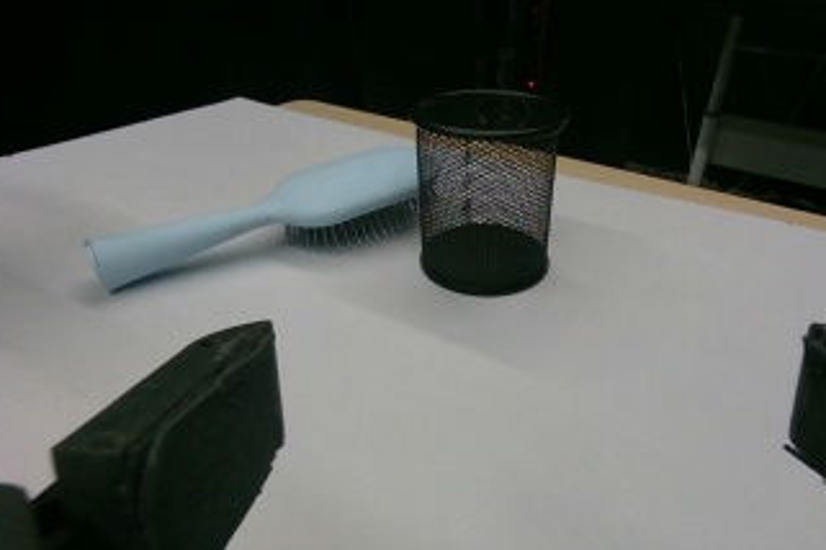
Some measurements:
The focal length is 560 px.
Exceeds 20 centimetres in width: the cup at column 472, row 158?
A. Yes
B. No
B
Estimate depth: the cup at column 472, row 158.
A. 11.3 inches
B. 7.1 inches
A
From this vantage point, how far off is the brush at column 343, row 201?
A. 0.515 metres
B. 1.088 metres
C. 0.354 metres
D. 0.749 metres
C
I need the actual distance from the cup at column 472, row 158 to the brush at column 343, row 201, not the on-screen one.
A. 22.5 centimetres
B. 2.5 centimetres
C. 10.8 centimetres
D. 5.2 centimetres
C
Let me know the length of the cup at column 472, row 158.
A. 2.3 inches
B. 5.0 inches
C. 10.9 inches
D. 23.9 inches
B
